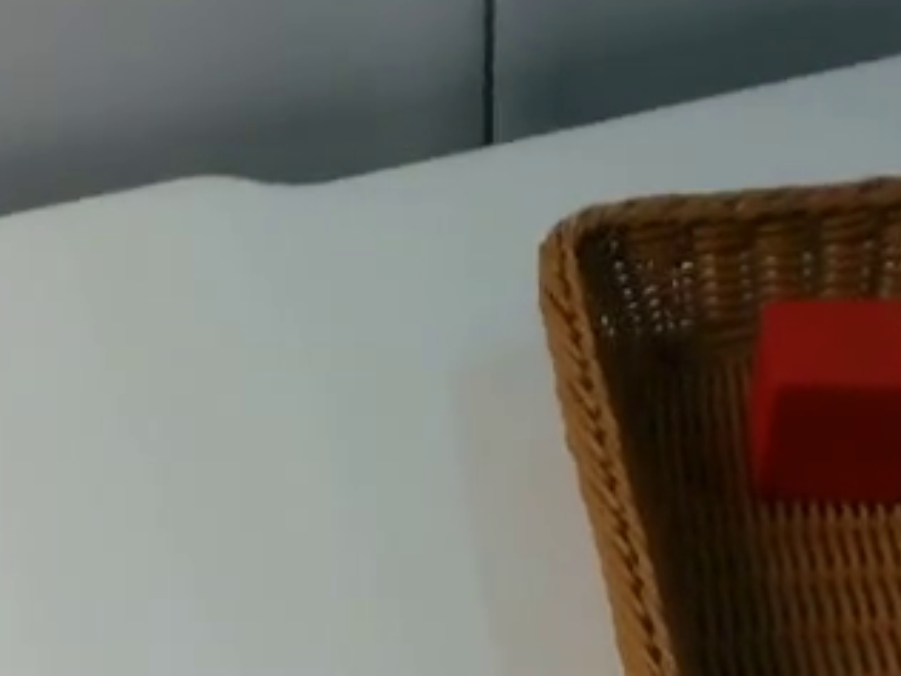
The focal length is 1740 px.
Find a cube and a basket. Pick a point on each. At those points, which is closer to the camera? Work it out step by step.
Cube: at (836, 400), depth ≈ 58.1 cm
Basket: at (648, 566), depth ≈ 51.8 cm
Comparison: 51.8 < 58.1
Closer to the camera: basket
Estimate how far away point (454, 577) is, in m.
0.608
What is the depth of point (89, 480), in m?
0.661
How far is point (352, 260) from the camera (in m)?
0.763
